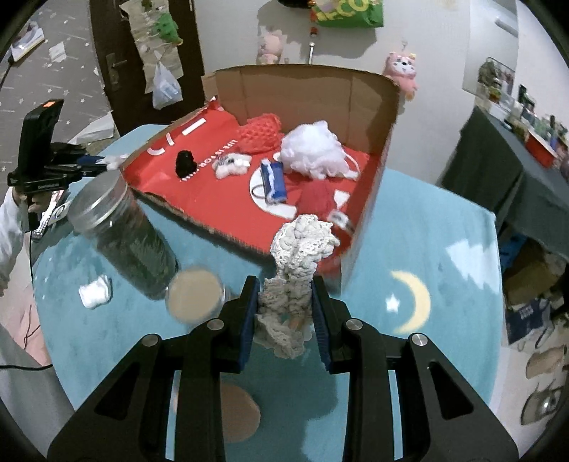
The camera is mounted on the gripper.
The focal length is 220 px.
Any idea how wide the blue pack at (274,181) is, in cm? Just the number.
2.8

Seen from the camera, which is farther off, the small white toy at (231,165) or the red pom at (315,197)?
small white toy

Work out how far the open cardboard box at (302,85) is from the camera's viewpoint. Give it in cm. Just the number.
30.7

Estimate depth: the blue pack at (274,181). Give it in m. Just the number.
0.270

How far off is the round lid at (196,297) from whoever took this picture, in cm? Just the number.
11.7

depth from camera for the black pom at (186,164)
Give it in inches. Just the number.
12.3

